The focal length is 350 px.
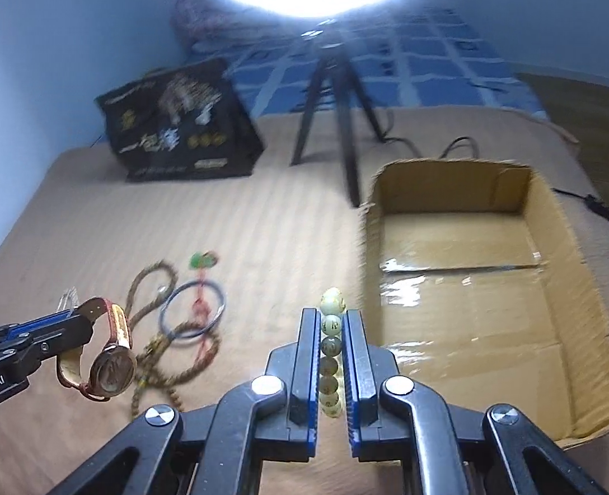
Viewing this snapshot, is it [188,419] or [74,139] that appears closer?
[188,419]

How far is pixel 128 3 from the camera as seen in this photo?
0.731 meters

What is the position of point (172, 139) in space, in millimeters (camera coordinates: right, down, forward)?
(-191, -152, 452)

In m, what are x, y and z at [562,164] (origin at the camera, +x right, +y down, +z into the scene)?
(0.357, -0.111, 0.370)

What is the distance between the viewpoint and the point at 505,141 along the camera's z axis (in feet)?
1.363

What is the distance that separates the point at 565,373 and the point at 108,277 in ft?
1.594

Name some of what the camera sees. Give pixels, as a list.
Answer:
- pale-yellow bead bracelet [332, 346]

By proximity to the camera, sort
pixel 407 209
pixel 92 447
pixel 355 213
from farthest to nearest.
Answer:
1. pixel 355 213
2. pixel 407 209
3. pixel 92 447

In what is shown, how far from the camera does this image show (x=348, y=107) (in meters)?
0.345

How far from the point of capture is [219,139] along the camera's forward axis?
43.1 cm

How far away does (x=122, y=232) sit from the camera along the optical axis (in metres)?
0.430

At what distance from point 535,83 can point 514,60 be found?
0.571 feet

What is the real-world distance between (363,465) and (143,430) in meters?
0.203

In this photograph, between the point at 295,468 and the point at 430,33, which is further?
the point at 430,33

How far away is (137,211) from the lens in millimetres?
454

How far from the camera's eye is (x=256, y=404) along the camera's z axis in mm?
71

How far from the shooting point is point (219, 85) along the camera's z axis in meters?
0.388

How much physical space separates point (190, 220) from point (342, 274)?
0.695 feet
